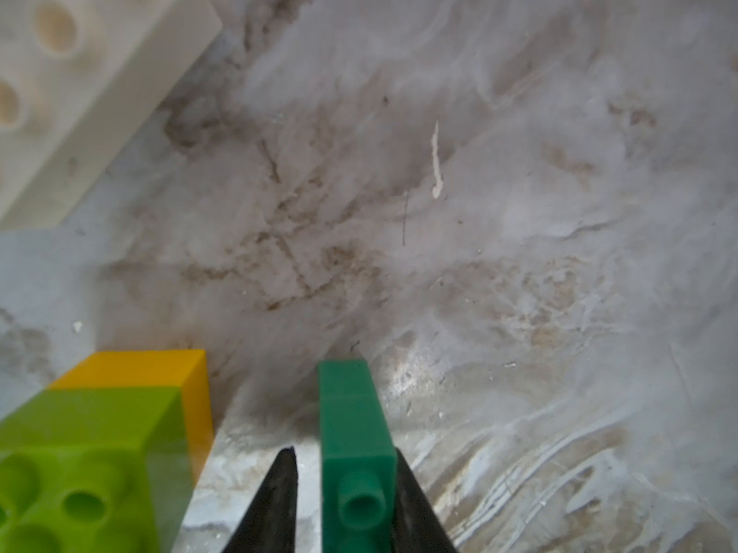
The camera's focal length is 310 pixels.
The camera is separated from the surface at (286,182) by 8.3 centimeters.
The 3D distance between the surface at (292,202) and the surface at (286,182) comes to 0.5 centimeters.
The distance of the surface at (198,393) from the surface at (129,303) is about 3.1 centimeters.
